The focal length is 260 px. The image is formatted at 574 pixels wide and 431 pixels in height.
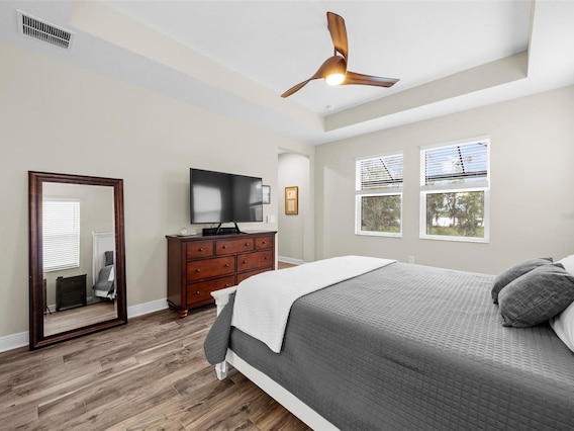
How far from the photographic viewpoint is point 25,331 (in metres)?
2.20

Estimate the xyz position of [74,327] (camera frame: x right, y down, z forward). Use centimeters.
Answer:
(-202, 105, 236)

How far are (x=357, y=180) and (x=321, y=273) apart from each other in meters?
3.25

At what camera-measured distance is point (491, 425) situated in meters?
0.90

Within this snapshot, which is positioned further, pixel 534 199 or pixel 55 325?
pixel 534 199

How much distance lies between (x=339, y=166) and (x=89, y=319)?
4448 mm

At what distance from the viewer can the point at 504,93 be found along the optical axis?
10.9 feet

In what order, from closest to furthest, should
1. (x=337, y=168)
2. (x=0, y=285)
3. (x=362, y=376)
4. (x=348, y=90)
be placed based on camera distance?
(x=362, y=376) < (x=0, y=285) < (x=348, y=90) < (x=337, y=168)

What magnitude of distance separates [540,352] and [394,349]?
1.66 feet

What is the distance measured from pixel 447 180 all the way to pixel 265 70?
3074 mm

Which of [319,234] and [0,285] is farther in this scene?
[319,234]

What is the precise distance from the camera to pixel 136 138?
9.54 ft

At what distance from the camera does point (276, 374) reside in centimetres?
148

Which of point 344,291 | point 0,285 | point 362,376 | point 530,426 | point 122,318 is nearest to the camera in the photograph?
point 530,426

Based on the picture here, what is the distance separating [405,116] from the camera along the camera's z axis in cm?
398

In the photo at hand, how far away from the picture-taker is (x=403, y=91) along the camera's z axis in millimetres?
3745

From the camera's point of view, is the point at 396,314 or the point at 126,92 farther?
the point at 126,92

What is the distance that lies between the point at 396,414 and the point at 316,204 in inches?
180

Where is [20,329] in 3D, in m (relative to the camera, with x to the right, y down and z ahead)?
(-2.36, 1.00, 2.18)

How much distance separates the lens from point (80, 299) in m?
2.47

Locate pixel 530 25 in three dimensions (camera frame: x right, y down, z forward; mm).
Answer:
(2153, -1688, 2442)

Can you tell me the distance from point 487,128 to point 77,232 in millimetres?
5066

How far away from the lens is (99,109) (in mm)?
2639
